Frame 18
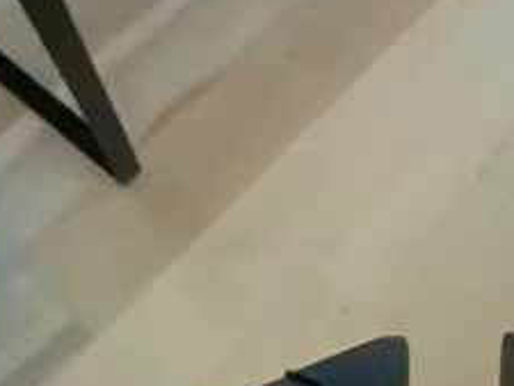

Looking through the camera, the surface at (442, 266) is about 325 mm away.
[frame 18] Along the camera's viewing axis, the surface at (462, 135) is 349 mm out.
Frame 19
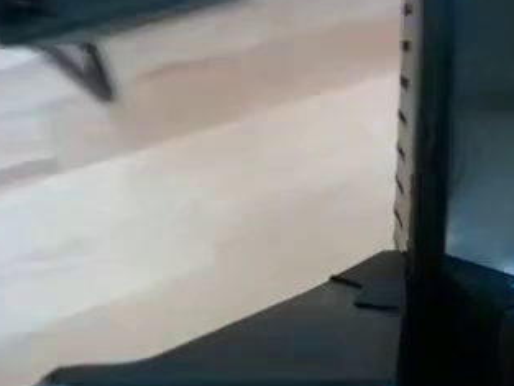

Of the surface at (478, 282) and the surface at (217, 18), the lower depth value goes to the surface at (478, 282).
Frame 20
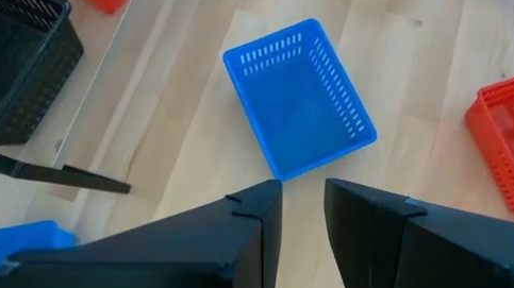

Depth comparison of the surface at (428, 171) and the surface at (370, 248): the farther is the surface at (428, 171).
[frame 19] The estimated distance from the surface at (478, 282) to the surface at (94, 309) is 346 mm.
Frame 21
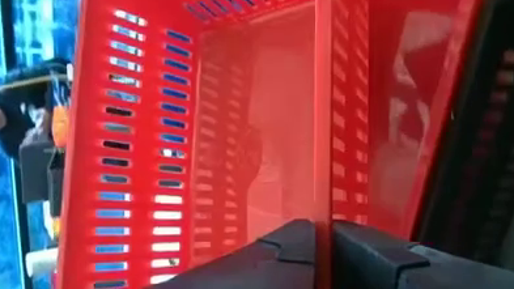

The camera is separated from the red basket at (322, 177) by 103 mm.
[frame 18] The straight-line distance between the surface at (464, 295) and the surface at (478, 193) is 51 mm.
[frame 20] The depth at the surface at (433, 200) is 399 mm.
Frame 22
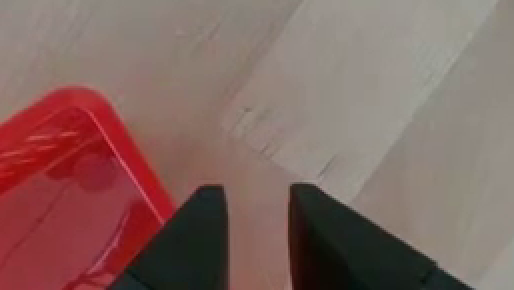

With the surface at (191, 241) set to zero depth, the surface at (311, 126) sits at 103 mm.
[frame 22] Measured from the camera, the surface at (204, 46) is 179 mm away.
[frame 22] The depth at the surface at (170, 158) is 183 mm.
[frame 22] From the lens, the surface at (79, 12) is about 173 mm away.
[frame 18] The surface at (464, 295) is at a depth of 320 mm.
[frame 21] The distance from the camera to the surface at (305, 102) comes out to 204 mm.
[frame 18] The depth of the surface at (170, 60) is 361 mm.
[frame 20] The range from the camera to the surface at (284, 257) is 382 mm.
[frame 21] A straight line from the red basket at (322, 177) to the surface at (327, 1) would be 49 mm long.
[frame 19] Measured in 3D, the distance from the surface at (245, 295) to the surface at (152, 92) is 161 mm.
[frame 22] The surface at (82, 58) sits 174 mm from the camera.
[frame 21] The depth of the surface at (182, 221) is 224 mm.
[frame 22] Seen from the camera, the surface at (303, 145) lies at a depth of 186 mm.
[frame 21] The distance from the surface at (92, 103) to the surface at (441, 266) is 183 mm.
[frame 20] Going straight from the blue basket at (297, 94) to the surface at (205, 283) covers 408 mm.
